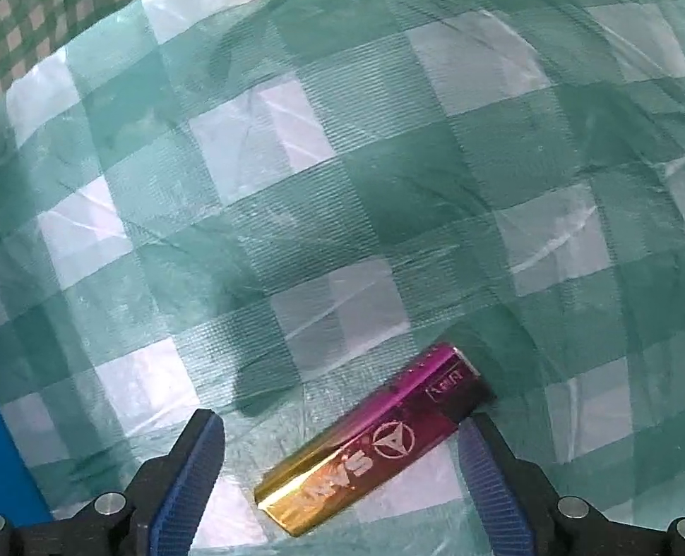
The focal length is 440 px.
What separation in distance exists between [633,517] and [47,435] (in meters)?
0.238

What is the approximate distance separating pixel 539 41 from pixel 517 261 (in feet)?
0.229

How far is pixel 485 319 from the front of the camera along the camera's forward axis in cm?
12.1

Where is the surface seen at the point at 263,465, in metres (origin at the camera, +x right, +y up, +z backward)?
(-0.026, -0.061, -0.132)

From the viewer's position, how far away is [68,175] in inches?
4.95

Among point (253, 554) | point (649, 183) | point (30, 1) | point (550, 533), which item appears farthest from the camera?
point (30, 1)

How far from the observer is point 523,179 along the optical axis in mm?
116

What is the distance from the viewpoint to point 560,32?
0.358ft

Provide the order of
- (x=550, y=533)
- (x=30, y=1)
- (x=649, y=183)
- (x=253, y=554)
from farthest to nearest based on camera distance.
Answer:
(x=30, y=1)
(x=253, y=554)
(x=649, y=183)
(x=550, y=533)

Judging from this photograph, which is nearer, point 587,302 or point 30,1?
point 587,302

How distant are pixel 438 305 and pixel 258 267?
5.3 cm

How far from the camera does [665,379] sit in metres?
0.118

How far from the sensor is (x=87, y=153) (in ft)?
0.408

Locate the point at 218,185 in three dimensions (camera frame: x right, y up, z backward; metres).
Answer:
(-0.036, 0.027, -0.123)

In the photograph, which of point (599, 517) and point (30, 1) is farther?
point (30, 1)

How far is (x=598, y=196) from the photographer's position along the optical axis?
0.376ft

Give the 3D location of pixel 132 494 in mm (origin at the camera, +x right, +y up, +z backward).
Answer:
(-44, -44, -75)

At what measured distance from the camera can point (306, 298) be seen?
0.125m

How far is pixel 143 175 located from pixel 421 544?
15.5 cm

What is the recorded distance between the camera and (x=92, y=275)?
0.129 metres

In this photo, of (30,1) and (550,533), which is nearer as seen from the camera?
(550,533)

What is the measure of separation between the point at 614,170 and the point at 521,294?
0.165 feet

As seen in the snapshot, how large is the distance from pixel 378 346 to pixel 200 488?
0.207 feet
